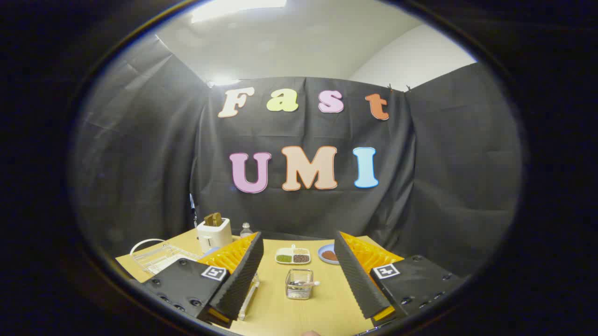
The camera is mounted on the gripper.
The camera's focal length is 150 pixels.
closer to camera: the spot at (285, 70) or the spot at (385, 231)? Tell me briefly.

The spot at (385, 231) sits closer.

Tell me how far into the scene the spot at (412, 157) sits, measured from the camera. Tell me briefly.

974 mm, roughly.

Please estimate how far the spot at (425, 138) lies from the spot at (285, 70). Tell me briefly.

About 2343 mm, straight-line.

I need to know which is nearer the camera, the spot at (217, 261) or the spot at (394, 116). Tell me briefly.

The nearer one is the spot at (217, 261).

Along the viewing direction, how far away is the spot at (321, 159)? Tell me briefly.

1025 mm, roughly.

What is the distance between the spot at (385, 231) and the spot at (217, 261), measured point to point? Tell me briefly.

Straight line: 1140 mm.

Is it more than 400 mm from the camera to the spot at (425, 138)?

Yes

